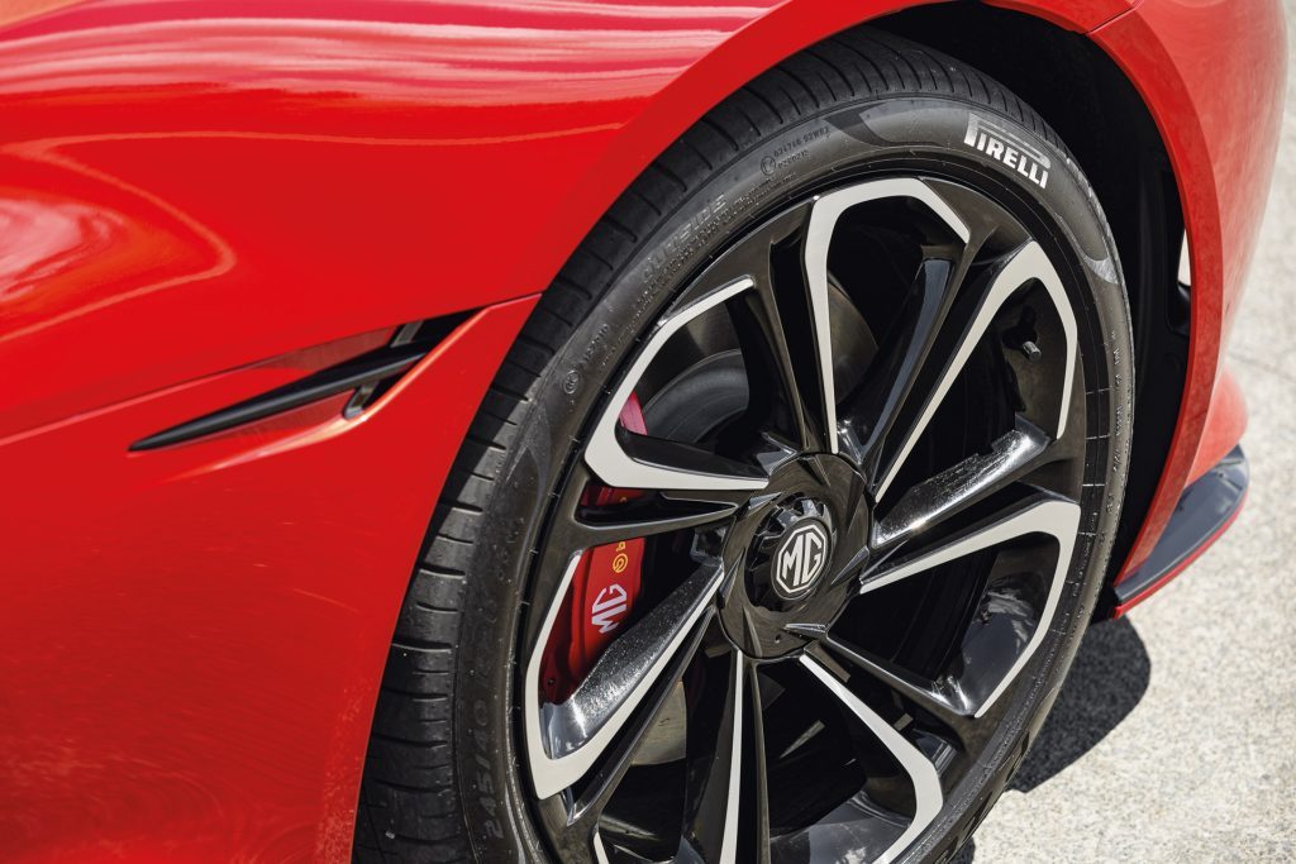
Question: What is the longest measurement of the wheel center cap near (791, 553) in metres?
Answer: 0.08

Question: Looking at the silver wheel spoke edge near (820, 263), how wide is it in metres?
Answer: 0.11

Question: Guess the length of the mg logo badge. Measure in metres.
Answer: 0.06

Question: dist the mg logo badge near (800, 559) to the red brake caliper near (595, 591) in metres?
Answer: 0.15

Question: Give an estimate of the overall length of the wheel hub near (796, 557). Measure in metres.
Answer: 0.15

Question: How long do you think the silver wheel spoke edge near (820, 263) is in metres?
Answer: 0.18

